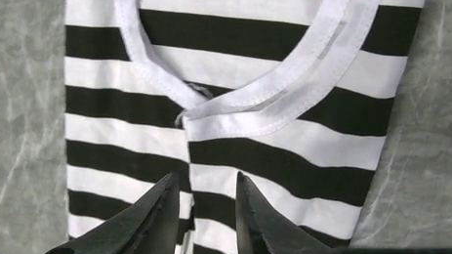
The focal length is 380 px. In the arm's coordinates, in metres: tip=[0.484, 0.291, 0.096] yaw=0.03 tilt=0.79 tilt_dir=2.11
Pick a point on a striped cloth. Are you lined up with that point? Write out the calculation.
Striped cloth: at (245, 50)
Spot straight below the gripper: (267, 147)
Gap right in the picture: about -0.014 m
Gap up in the picture: about 0.051 m
Picture right, in the arm's axes = (cos(yaw), sin(yaw)) = (cos(0.03), sin(0.03)) = (1.000, 0.030)
Picture up, in the arm's axes = (-sin(yaw), cos(yaw)) = (-0.030, 1.000)
Move = gap right * picture right + gap up * picture up = -0.014 * (1.000, 0.030) + 0.051 * (-0.030, 1.000) = (-0.016, 0.051) m
Target = tip + move = (0.484, 0.291) + (-0.016, 0.051) = (0.468, 0.342) m
Distance to move = sqrt((-0.016)^2 + 0.051^2) = 0.053 m
Lined up (within 0.02 m)? 0.053 >= 0.02, so no
